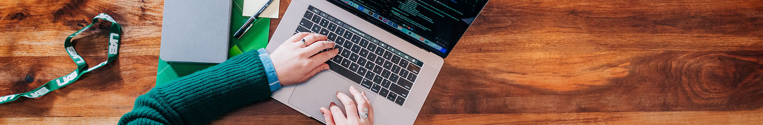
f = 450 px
The laptop keyboard at 365,56 length? No need to be exact.
28 cm
